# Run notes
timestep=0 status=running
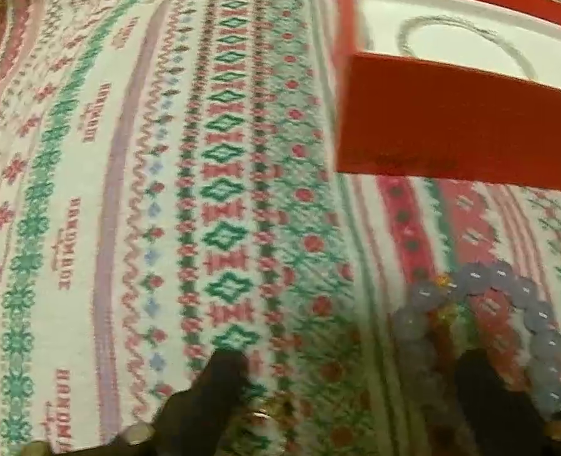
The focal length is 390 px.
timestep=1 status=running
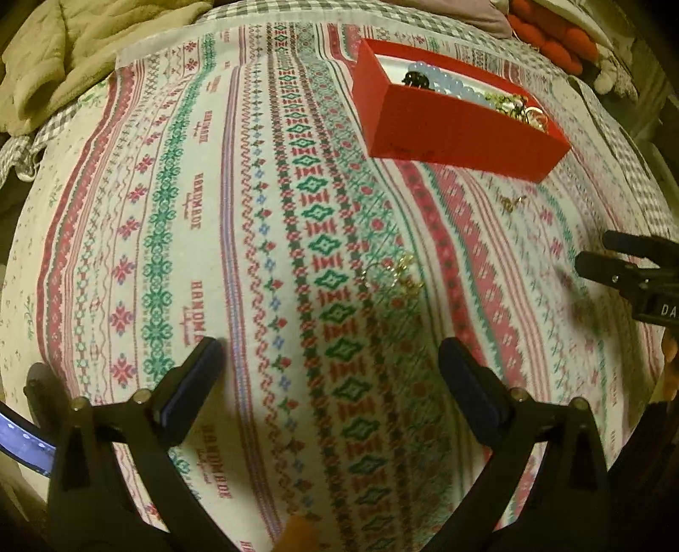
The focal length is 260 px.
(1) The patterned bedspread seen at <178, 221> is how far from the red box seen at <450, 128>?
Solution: 17.6 centimetres
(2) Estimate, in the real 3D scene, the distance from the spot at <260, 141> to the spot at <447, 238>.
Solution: 13.3 centimetres
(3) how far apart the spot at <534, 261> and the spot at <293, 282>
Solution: 16.4 centimetres
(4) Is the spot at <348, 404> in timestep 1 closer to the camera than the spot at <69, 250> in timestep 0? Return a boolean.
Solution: true
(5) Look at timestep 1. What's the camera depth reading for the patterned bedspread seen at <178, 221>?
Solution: 13.1 centimetres
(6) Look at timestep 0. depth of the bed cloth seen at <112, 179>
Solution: 15.3 centimetres
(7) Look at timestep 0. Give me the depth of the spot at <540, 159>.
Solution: 13.1 centimetres
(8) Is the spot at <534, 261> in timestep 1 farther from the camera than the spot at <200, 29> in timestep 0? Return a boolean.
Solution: false
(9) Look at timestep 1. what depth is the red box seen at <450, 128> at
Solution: 13.7 centimetres
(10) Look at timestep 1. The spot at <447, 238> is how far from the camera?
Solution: 14.3 centimetres
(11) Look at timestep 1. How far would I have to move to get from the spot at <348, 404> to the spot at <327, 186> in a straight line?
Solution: 11.3 centimetres
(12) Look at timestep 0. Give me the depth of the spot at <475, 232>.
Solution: 13.7 centimetres
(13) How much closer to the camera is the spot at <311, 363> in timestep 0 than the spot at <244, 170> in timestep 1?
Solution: 2.7 centimetres
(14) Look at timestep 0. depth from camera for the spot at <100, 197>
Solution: 15.0 centimetres
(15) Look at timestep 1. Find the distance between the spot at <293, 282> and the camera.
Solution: 12.5 centimetres
